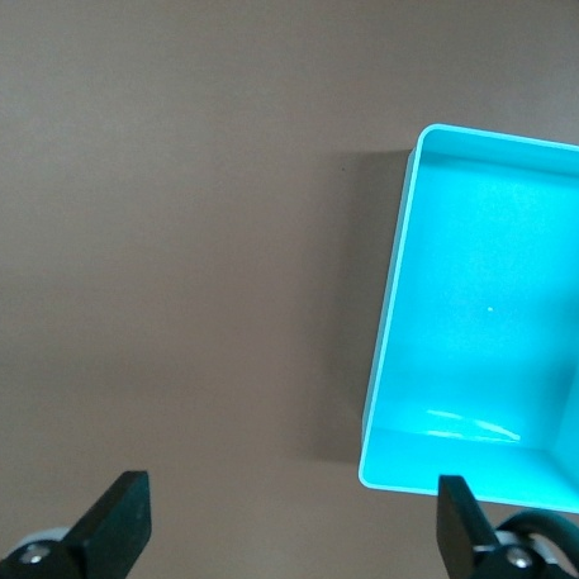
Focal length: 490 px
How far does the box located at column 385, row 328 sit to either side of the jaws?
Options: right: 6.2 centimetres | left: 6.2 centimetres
right: 6.2 centimetres
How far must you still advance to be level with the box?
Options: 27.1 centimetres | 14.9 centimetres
27.1 centimetres
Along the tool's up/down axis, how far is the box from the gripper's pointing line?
up: 0.8 centimetres
